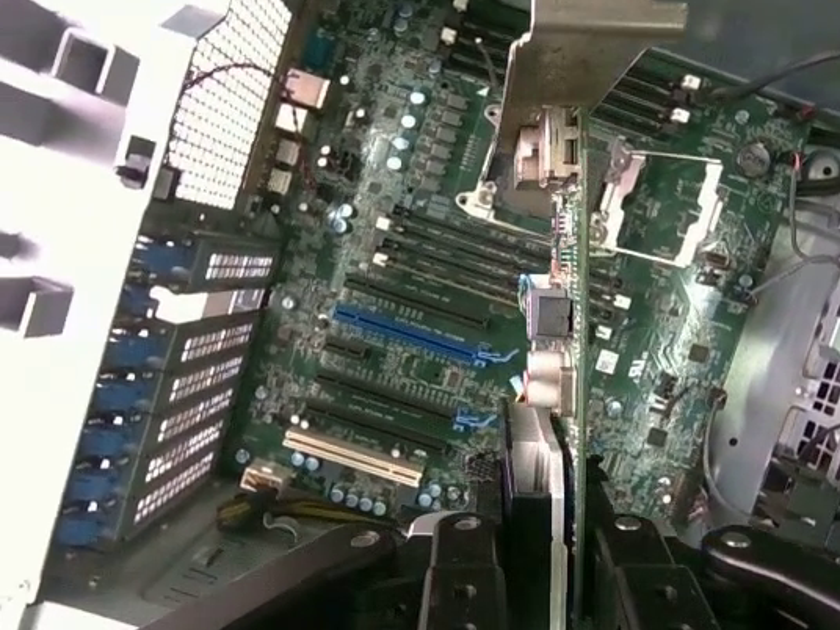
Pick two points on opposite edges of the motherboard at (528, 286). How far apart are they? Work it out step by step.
Actual span: about 30.4 cm
Endpoints: (254, 210), (736, 344)
Span in pixels = sqrt((736 - 254)^2 + (344 - 210)^2) = 500 px
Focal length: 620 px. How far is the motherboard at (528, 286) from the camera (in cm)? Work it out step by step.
Depth = focal length * actual span / span in pixels = 620 * 30.4 / 500 = 37.7 cm
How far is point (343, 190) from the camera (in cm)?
37.5
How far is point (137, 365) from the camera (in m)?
0.267
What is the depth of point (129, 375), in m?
0.269
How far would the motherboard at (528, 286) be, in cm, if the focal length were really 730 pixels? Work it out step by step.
Depth = focal length * actual span / span in pixels = 730 * 30.4 / 500 = 44.4 cm
